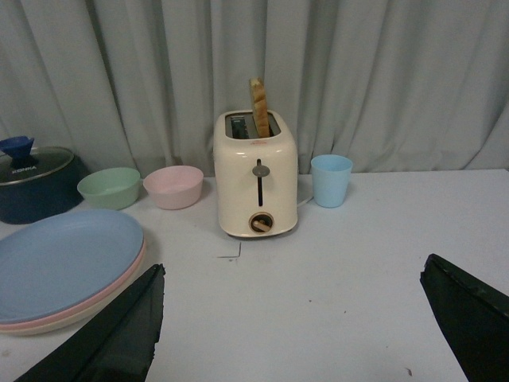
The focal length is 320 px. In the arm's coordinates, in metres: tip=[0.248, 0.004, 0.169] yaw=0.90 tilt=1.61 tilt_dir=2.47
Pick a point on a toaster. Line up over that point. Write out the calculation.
Toaster: pixel (256, 185)
Where the gripper would land: below the picture
Error right in the picture ≈ -0.013 m
Error up in the picture ≈ 0.342 m
Picture right, in the arm's axes = (cos(yaw), sin(yaw)) = (cos(0.90), sin(0.90)) = (0.622, 0.783)
Picture up, in the arm's axes = (-sin(yaw), cos(yaw)) = (-0.783, 0.622)
Move = error right * picture right + error up * picture up = -0.013 * (0.622, 0.783) + 0.342 * (-0.783, 0.622) = (-0.276, 0.203) m
Goal = tip + move = (0.248, 0.004) + (-0.276, 0.203) = (-0.028, 0.207) m
Distance to move = sqrt((-0.276)^2 + 0.203^2) = 0.343 m
Lined up before the move (within 0.02 m)? 0.343 >= 0.02, so no
